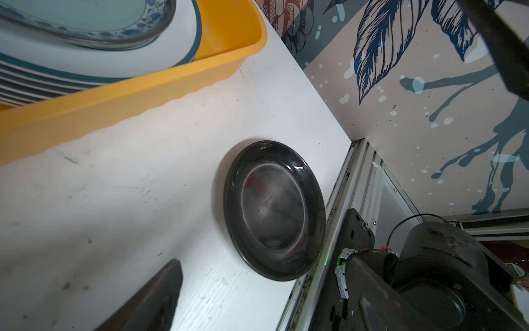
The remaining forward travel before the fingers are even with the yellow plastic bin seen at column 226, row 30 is 23 centimeters.
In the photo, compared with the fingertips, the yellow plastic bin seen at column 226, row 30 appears higher.
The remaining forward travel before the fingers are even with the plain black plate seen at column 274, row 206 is 12 centimeters.
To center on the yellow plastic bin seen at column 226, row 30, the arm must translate left.
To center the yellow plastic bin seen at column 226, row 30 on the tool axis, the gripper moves 5 centimeters left and 12 centimeters up.
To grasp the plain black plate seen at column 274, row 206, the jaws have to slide right.
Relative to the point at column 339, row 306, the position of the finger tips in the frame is higher.
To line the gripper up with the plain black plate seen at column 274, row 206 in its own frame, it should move 1 centimeter right and 6 centimeters down.
